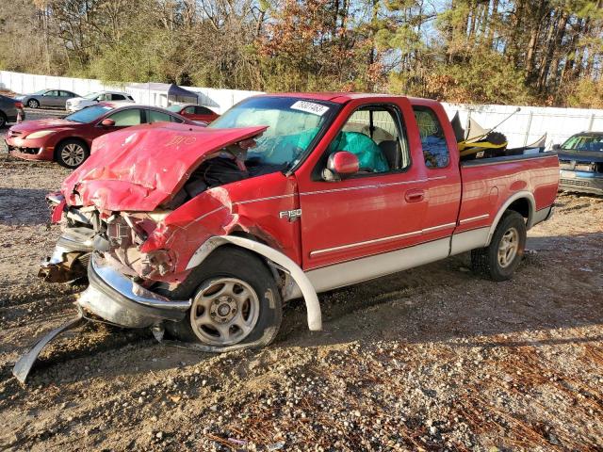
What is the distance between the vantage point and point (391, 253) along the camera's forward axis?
4547 mm

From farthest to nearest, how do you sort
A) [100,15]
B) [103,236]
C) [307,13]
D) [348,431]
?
[100,15]
[307,13]
[103,236]
[348,431]

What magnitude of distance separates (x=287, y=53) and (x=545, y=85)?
1572 centimetres

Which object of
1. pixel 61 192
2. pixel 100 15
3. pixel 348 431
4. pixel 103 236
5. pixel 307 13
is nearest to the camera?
pixel 348 431

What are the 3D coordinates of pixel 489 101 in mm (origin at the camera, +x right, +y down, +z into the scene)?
(9837, -6533, 26719)

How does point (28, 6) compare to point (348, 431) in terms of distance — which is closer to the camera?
point (348, 431)

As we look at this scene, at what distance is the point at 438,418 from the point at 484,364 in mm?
951

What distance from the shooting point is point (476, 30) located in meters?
26.4

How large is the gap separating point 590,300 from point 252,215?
13.7ft

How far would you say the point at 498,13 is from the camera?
85.0ft

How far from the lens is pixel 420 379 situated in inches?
145

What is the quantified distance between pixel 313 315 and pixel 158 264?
1.16 m

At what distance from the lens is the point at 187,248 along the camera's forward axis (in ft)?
10.8

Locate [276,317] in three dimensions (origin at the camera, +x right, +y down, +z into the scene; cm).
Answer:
(-18, 68, 378)

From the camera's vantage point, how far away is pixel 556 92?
87.6 feet

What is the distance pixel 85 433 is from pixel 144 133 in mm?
2246

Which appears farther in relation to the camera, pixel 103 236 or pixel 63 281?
pixel 63 281

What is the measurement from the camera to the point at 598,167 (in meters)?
11.4

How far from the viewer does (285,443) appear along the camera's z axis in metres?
2.85

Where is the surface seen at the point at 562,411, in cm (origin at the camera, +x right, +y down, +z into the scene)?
(177, 126, 346)

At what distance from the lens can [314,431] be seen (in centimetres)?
298

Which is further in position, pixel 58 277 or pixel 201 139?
pixel 58 277

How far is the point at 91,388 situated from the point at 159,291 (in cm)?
73
